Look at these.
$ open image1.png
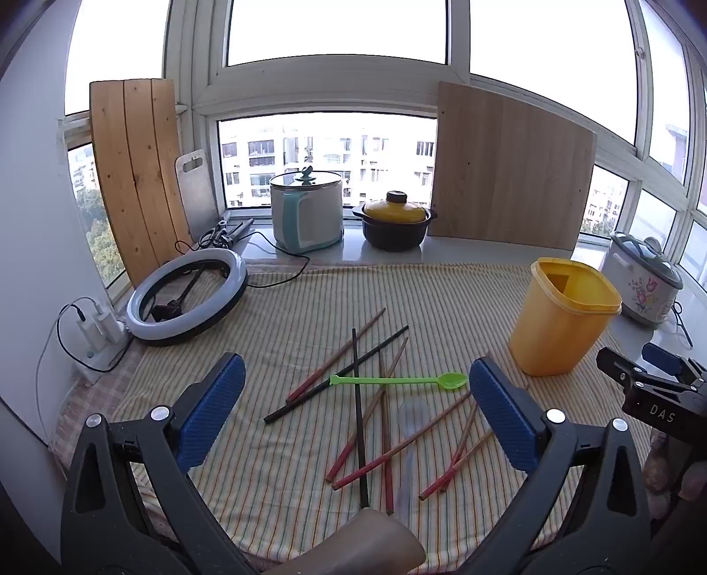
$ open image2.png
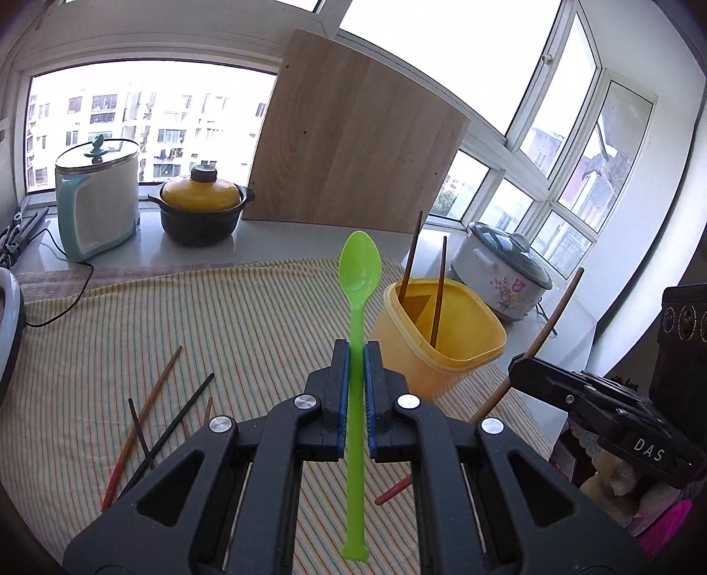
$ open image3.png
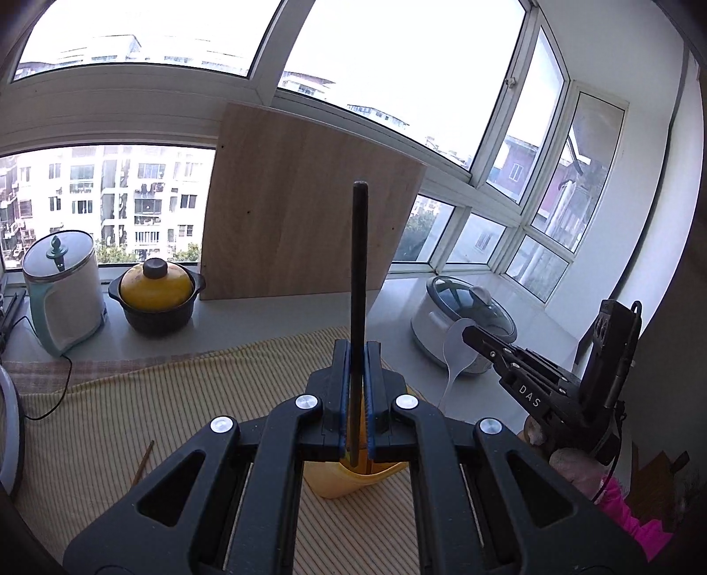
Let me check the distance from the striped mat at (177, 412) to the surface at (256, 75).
58.6 cm

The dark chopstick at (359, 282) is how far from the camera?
10.5 cm

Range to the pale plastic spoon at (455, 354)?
24.3 cm

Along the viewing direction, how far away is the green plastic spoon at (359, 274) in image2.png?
15.1 cm

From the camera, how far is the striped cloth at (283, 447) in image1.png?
24.2 cm

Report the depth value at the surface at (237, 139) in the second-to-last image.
50.9 cm

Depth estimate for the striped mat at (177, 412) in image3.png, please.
30.5 cm

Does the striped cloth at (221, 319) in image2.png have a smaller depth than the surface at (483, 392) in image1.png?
no

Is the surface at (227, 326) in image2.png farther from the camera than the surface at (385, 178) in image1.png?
no

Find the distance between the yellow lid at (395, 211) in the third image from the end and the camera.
58.0 cm

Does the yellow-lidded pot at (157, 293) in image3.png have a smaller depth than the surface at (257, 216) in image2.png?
yes

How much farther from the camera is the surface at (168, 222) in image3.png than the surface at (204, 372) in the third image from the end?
18.5 cm

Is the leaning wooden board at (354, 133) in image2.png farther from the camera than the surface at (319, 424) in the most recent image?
yes

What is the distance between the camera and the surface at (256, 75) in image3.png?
37.8 cm

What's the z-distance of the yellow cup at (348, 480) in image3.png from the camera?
21.0 cm

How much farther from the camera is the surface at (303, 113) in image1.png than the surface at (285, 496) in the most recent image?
57.7 cm

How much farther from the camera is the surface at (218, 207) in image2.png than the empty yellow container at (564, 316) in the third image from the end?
14.5 cm

